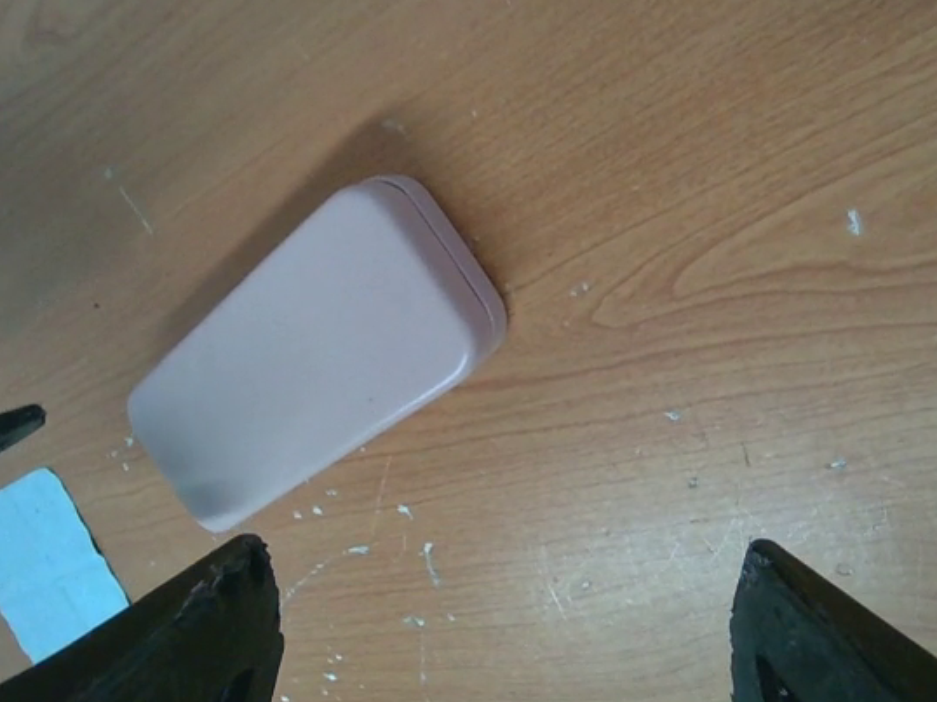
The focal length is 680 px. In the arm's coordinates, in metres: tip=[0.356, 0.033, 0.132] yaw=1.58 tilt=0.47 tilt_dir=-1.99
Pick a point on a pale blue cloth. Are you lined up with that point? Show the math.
Pale blue cloth: pixel (25, 535)
Spot straight below the gripper: (681, 332)
Gap right in the picture ≈ -0.371 m
Gap up in the picture ≈ -0.168 m
Picture right, in the arm's axes = (cos(yaw), sin(yaw)) = (cos(1.58), sin(1.58)) = (-0.009, 1.000)
Picture up, in the arm's axes = (-sin(yaw), cos(yaw)) = (-1.000, -0.009)
Move = gap right · picture right + gap up · picture up = -0.371 · (-0.009, 1.000) + (-0.168) · (-1.000, -0.009) = (0.171, -0.369) m
Target = tip + move = (0.356, 0.033) + (0.171, -0.369) = (0.527, -0.336) m
Distance to move = √(0.171² + (-0.369)²) = 0.407 m
Lined up (within 0.02 m)? 0.407 ≥ 0.02, so no
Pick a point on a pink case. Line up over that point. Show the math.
Pink case: pixel (373, 309)
Spot straight below the gripper: (681, 332)
Gap right in the picture ≈ -0.087 m
Gap up in the picture ≈ 0.006 m
Picture right, in the arm's axes = (cos(yaw), sin(yaw)) = (cos(1.58), sin(1.58)) = (-0.009, 1.000)
Picture up, in the arm's axes = (-sin(yaw), cos(yaw)) = (-1.000, -0.009)
Move = gap right · picture right + gap up · picture up = -0.087 · (-0.009, 1.000) + 0.006 · (-1.000, -0.009) = (-0.005, -0.087) m
Target = tip + move = (0.356, 0.033) + (-0.005, -0.087) = (0.351, -0.054) m
Distance to move = √((-0.005)² + (-0.087)²) = 0.087 m
Lined up before moving (within 0.02 m)? 0.087 ≥ 0.02, so no
